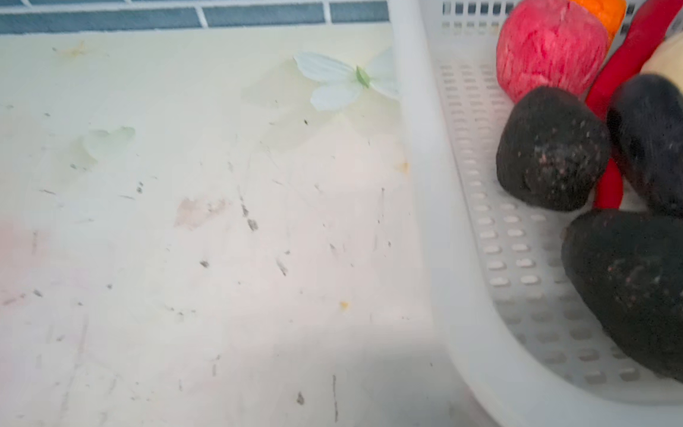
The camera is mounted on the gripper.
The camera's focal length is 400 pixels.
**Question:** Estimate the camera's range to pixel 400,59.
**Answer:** Pixel 400,59 sits about 14.6 cm away.

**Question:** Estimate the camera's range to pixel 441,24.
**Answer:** Pixel 441,24 sits about 33.2 cm away.

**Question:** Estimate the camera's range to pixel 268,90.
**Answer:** Pixel 268,90 sits about 33.0 cm away.

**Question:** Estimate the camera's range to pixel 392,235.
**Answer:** Pixel 392,235 sits about 22.7 cm away.

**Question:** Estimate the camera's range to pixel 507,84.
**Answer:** Pixel 507,84 sits about 27.7 cm away.

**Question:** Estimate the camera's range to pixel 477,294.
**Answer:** Pixel 477,294 sits about 8.3 cm away.

